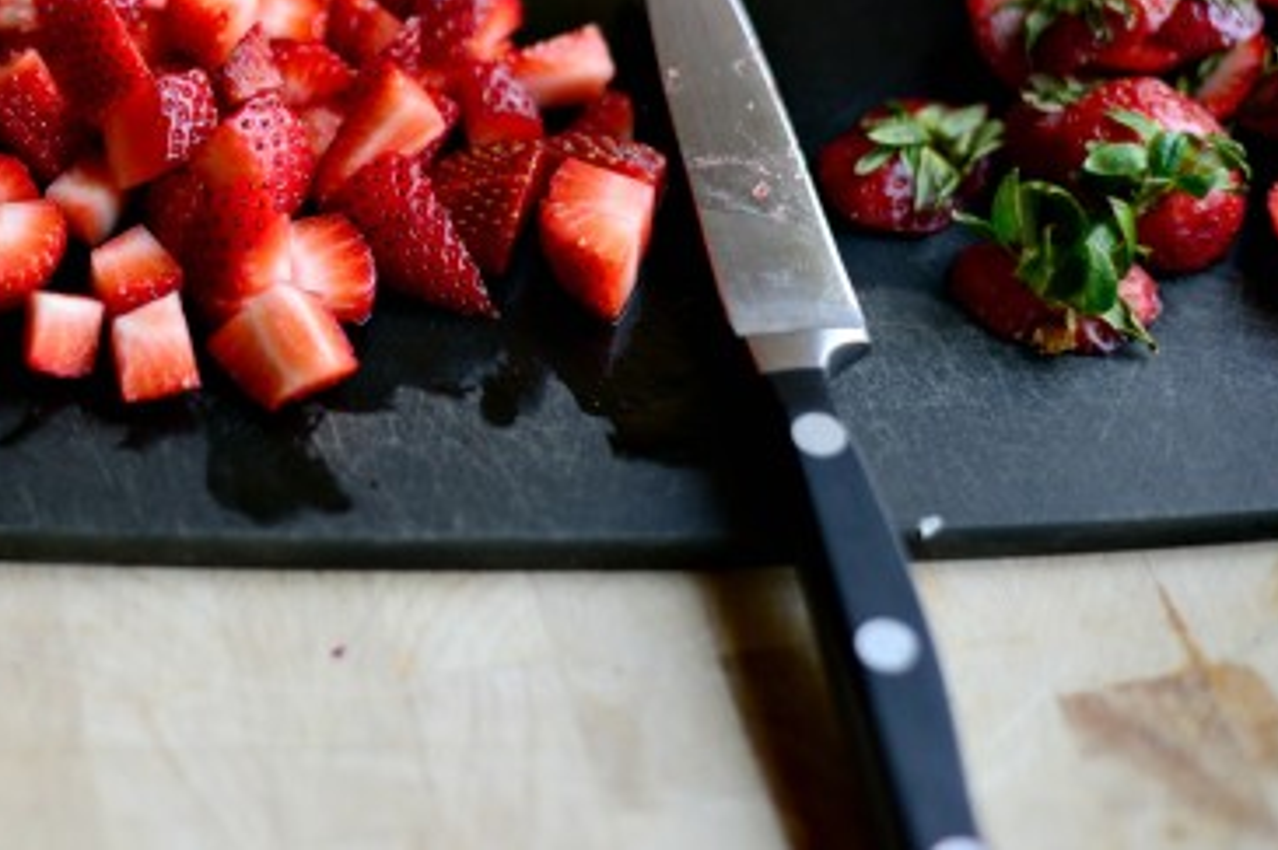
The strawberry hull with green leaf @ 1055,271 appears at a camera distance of 594 millimetres.
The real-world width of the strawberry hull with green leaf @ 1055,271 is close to 37 millimetres.
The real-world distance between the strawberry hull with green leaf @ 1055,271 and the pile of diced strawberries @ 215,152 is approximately 149 millimetres.
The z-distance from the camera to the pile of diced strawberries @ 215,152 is 603 millimetres.
